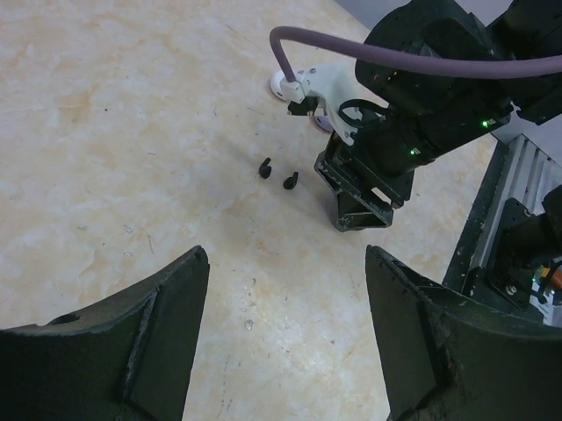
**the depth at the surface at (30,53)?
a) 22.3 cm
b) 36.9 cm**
b

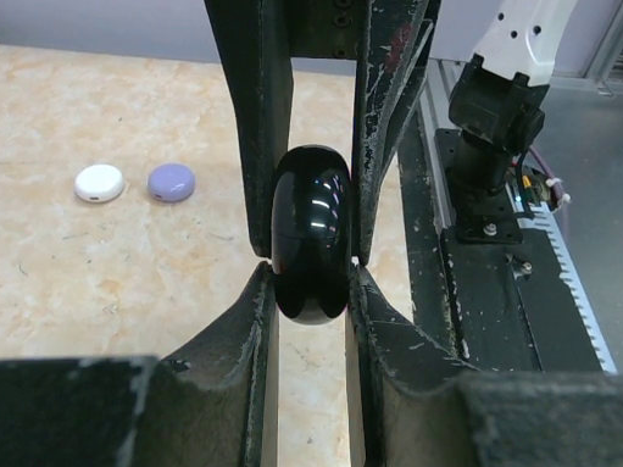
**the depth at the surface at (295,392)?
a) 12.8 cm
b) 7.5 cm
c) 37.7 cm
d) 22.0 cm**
c

